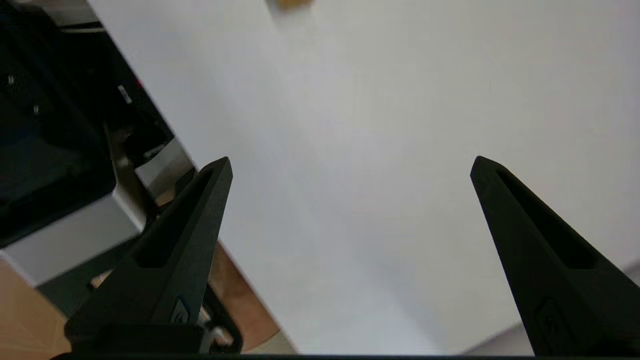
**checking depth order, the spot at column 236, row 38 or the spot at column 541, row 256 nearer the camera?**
spot at column 541, row 256

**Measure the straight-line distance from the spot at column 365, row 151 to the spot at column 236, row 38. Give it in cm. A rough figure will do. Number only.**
20

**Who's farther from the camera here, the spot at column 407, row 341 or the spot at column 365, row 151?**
spot at column 407, row 341

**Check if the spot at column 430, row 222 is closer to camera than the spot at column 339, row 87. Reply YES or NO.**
NO

